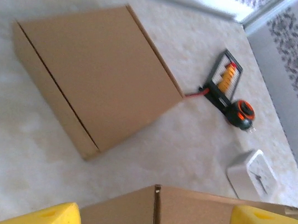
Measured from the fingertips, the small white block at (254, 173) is 35.6 cm away.
